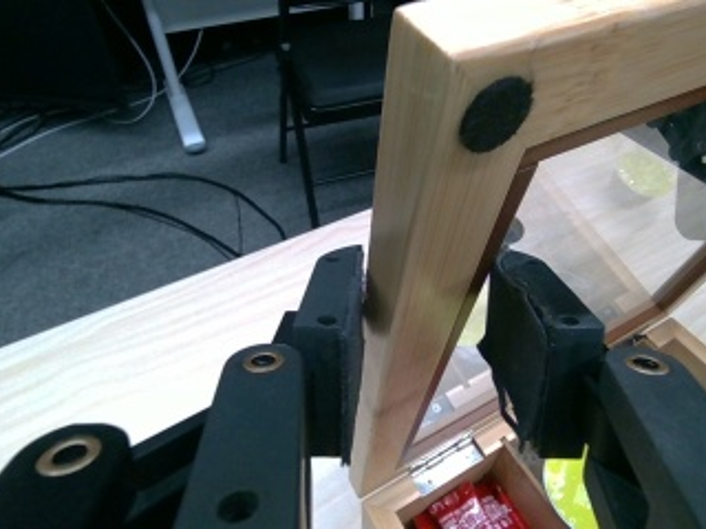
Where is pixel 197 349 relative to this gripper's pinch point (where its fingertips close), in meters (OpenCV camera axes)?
(-0.137, 0.058, 0.267)

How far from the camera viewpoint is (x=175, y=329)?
0.393 meters

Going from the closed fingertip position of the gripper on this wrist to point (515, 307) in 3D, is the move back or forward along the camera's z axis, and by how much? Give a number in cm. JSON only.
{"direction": "back", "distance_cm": 2.5}

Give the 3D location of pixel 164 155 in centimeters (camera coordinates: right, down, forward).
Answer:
(-62.9, -36.6, 165.2)

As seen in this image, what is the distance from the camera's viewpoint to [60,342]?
1.270ft

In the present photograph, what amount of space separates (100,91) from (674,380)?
71.95 inches

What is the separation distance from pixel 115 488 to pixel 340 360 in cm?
3.4

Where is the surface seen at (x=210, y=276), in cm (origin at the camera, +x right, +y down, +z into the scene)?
(-12.4, 1.1, 43.0)

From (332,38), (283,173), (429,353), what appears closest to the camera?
(429,353)

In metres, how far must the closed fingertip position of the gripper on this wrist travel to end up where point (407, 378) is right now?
0.031

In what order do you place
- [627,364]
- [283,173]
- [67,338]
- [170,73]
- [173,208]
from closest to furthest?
[627,364]
[67,338]
[173,208]
[283,173]
[170,73]

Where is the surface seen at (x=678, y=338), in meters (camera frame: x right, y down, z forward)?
(0.204, 0.046, 0.284)

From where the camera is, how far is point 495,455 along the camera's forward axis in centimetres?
24.8

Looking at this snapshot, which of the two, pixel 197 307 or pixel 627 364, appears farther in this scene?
pixel 197 307

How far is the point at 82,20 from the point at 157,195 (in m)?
0.516

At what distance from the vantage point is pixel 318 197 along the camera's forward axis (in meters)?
1.499

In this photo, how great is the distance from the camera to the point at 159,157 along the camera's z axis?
1.646 m

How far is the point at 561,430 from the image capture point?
3.06 inches

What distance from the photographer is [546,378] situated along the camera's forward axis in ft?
0.246

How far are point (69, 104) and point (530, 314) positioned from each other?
1923 millimetres

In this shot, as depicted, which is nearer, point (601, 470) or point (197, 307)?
point (601, 470)

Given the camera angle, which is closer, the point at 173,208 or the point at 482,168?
the point at 482,168

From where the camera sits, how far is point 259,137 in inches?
67.65

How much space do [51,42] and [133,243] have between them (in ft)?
2.166

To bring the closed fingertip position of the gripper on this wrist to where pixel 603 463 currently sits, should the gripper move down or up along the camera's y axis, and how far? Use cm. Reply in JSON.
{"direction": "down", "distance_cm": 2.3}

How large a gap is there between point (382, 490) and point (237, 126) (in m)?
1.712

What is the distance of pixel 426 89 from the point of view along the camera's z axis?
2.45 inches
